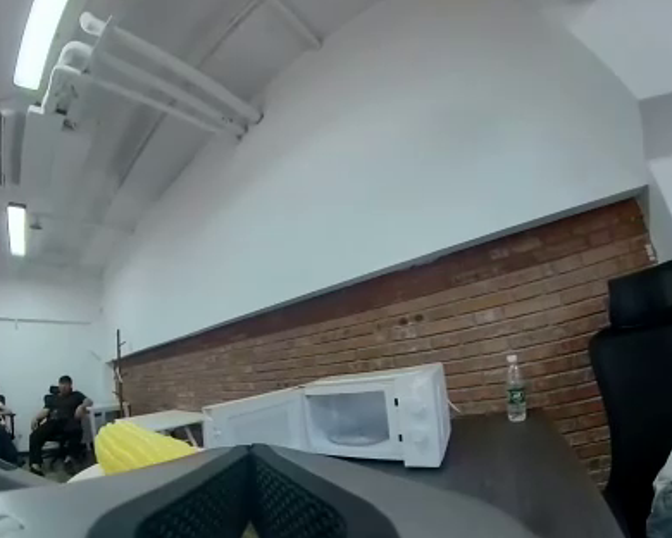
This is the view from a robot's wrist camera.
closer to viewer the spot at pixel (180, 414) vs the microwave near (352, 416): the microwave near (352, 416)
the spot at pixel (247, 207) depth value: 1.66 m
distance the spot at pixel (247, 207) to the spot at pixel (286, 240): 0.45 m
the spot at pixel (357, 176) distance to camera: 1.31 m
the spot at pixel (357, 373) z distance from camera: 1.25 m
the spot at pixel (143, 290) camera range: 2.30 m
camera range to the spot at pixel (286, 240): 1.44 m
